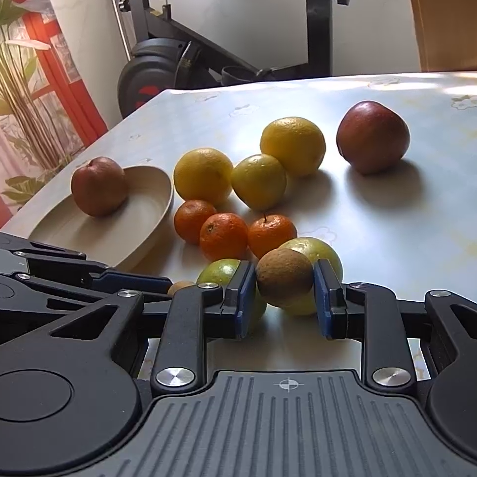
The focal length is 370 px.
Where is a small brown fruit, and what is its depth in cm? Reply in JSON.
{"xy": [100, 188], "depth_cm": 35.8}
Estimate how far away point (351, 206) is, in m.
0.299
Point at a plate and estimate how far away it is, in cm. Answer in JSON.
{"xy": [116, 239], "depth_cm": 33.9}
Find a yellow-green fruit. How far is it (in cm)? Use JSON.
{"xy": [258, 179], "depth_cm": 30.4}
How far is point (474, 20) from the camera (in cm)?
45.1
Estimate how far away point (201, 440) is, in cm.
4.3
